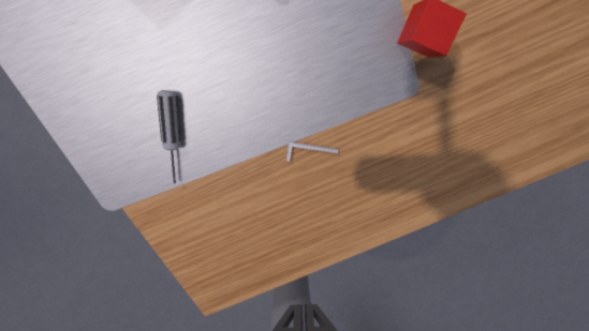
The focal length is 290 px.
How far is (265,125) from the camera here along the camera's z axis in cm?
38.0

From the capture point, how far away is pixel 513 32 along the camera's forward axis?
1.164 ft

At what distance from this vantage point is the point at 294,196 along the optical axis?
0.415 metres

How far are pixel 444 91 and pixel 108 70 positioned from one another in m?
0.412

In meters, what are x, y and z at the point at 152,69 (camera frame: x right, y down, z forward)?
(-0.166, -0.113, 0.355)

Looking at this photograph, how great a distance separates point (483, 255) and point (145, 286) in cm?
175.6

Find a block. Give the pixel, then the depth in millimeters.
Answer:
[431,27], 308 millimeters

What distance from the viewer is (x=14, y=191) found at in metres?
1.295

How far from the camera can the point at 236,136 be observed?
0.383 metres

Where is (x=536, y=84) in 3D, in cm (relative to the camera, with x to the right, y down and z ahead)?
(32.1, -10.7, 37.5)

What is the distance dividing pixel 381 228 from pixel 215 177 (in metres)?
0.256

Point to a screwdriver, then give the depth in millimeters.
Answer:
(168,122), 355 millimeters

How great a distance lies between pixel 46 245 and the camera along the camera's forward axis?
54.42 inches

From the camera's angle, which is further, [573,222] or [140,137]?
[573,222]

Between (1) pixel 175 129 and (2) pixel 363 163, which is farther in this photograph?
(2) pixel 363 163

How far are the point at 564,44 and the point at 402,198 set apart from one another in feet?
0.922

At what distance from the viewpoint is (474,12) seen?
34.7 cm

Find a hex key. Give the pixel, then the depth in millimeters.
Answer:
[307, 147], 385 millimeters

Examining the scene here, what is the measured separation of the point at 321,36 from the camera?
0.349 m
